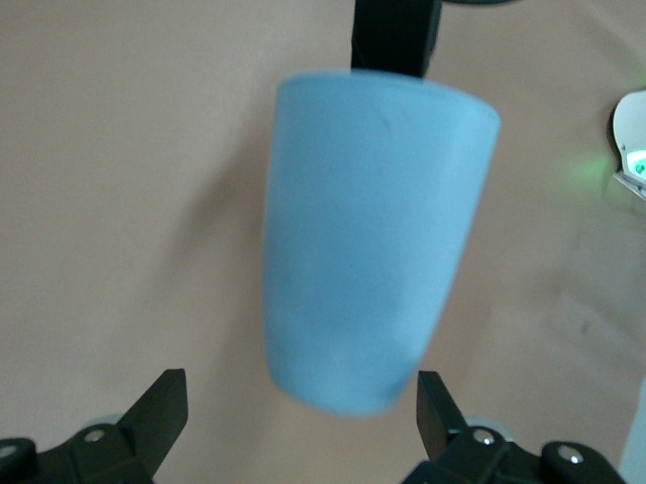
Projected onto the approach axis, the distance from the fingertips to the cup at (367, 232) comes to 1.5 in.
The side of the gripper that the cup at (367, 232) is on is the right.
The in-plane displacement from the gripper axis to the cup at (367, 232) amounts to 1.2 in right and 2.6 in up.
